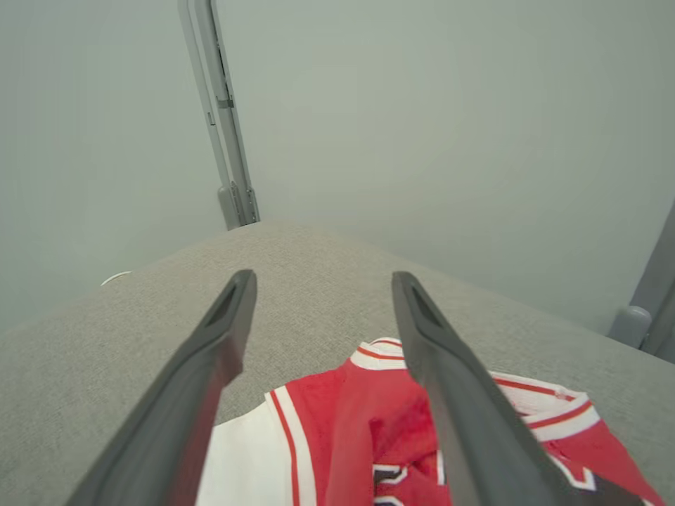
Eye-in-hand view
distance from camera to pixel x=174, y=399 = 64 millimeters
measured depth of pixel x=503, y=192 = 573 millimeters
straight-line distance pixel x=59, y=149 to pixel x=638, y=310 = 1076 millimeters
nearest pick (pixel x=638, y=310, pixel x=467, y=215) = pixel x=638, y=310
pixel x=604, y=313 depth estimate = 540 millimeters
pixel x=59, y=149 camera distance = 688 millimeters
